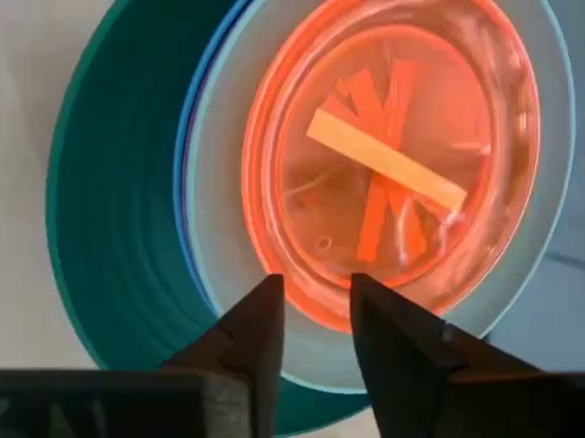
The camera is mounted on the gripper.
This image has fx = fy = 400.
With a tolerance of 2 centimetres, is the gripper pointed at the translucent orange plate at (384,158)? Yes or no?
no
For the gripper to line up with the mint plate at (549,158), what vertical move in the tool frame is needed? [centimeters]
1.6 up
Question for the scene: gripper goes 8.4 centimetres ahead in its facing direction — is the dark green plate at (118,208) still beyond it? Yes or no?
no
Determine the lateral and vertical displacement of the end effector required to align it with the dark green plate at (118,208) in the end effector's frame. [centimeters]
7.4 left and 0.5 up
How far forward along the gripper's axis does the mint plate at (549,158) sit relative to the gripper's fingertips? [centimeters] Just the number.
10.1
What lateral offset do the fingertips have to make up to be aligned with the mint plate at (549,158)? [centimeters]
12.6 right
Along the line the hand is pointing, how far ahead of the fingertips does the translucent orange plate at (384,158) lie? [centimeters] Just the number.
8.5
